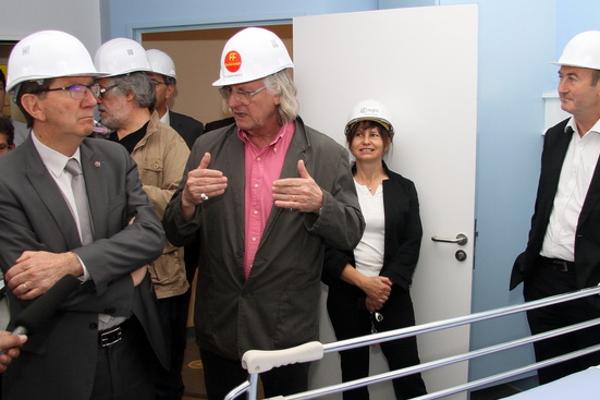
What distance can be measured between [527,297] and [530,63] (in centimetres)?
142

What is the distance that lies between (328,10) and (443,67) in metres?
1.03

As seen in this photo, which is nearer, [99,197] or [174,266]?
[99,197]

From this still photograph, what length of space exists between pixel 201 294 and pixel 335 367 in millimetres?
1193

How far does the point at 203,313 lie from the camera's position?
7.43 ft

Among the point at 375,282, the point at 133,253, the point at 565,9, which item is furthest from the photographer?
the point at 565,9

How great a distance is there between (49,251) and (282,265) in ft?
2.55

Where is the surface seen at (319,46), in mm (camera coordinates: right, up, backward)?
(111, 839, -3172)

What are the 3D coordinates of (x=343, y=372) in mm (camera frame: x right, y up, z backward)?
(222, -871, -2880)

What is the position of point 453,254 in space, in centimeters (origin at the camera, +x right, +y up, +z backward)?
(80, -28, -295)

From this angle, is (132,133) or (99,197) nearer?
(99,197)

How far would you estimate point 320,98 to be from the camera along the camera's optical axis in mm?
3191

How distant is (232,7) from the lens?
382 cm

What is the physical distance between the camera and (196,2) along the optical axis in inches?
154

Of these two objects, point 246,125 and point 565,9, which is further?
point 565,9

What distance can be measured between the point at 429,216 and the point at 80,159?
5.81 ft

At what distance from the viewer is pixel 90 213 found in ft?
6.28

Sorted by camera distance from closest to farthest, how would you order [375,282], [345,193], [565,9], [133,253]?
1. [133,253]
2. [345,193]
3. [375,282]
4. [565,9]

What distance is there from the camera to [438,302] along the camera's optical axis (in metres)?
3.00

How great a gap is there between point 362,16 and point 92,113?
65.6 inches

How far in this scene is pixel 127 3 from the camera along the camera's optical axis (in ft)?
13.5

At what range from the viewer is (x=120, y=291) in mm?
1874

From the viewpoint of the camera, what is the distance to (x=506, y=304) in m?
3.37
